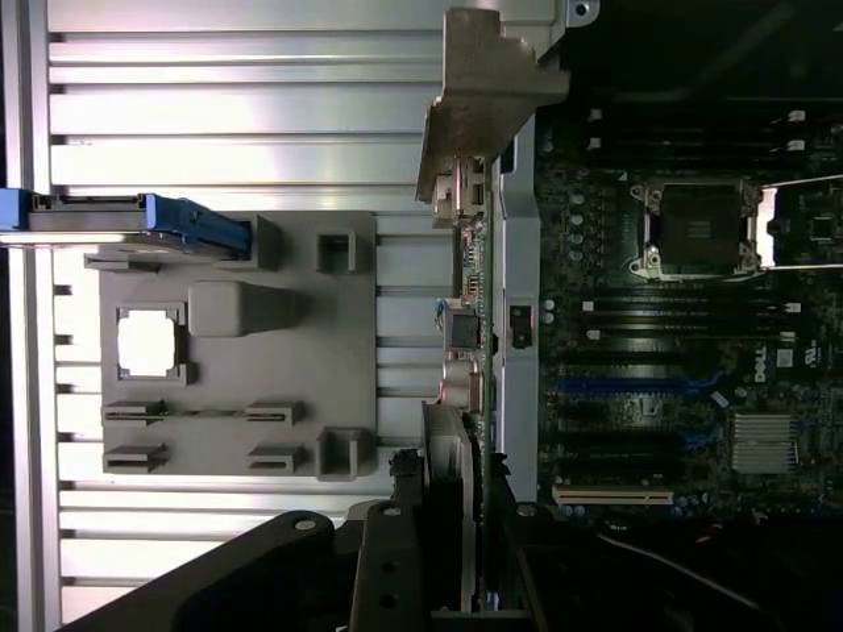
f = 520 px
> If the image were cropped to keep only x >= width / 2, would the motherboard at (x=692, y=306) be cut out?
No
> I want a half-size crop that excludes the motherboard at (x=692, y=306). Which half do I discard, left or right?
Right
